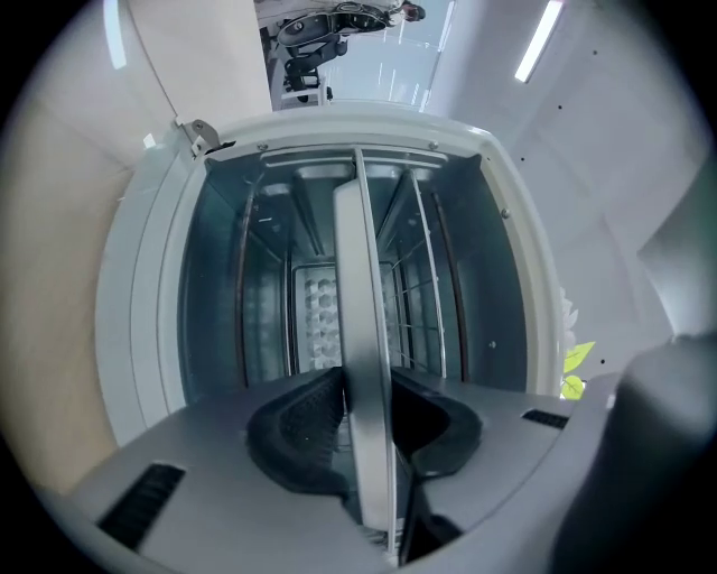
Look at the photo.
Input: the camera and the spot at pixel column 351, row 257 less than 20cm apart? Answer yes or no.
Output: Yes.
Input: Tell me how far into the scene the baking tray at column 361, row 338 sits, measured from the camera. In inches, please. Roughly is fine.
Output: Maybe 4in.
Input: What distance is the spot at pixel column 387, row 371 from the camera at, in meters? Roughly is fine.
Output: Approximately 0.08m.
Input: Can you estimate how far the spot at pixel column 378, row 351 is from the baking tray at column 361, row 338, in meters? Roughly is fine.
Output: Around 0.01m, point to point.
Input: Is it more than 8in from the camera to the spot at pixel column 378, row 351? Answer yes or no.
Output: No.
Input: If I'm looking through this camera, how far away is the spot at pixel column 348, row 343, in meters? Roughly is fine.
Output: Roughly 0.09m from the viewpoint.
